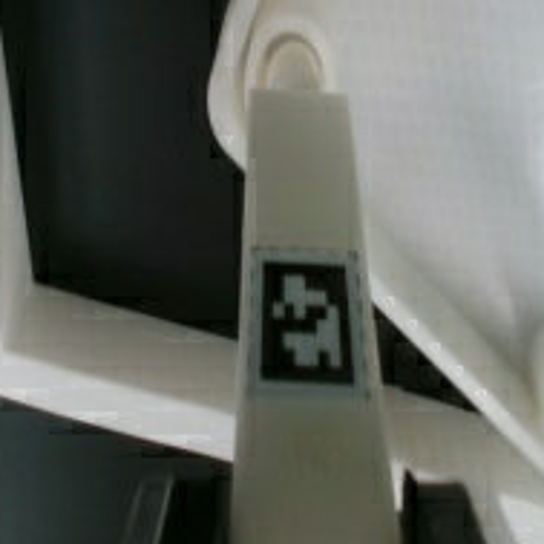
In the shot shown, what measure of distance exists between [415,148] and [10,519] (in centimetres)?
31.1

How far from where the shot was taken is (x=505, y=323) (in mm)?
224

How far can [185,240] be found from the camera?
227 millimetres

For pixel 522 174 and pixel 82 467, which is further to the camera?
pixel 82 467

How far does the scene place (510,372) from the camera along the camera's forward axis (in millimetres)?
232

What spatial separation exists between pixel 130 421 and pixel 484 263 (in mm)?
179

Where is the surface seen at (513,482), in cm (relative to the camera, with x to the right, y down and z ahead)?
(12.4, 6.1, 23.2)

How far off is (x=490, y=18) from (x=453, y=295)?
7.8 cm

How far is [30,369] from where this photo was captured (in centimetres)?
22.7

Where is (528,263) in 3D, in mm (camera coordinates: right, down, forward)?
(120, -2, 212)

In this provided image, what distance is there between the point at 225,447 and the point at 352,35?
13.0 cm

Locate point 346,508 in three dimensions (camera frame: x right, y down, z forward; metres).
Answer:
(0.014, 0.024, 0.083)

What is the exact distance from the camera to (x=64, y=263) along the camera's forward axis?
23.9cm

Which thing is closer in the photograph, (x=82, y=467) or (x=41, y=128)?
(x=41, y=128)

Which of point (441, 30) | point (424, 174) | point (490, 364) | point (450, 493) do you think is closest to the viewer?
point (450, 493)

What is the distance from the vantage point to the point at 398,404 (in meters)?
0.245

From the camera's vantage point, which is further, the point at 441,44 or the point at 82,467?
the point at 82,467

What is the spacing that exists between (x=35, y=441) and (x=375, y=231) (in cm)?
22.8

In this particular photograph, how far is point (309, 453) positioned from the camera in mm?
87

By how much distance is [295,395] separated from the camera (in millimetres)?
91

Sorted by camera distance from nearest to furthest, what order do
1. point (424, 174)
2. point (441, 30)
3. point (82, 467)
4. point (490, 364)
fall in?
point (441, 30) → point (424, 174) → point (490, 364) → point (82, 467)

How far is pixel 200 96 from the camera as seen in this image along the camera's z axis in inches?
7.82

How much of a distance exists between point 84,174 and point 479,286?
0.628ft
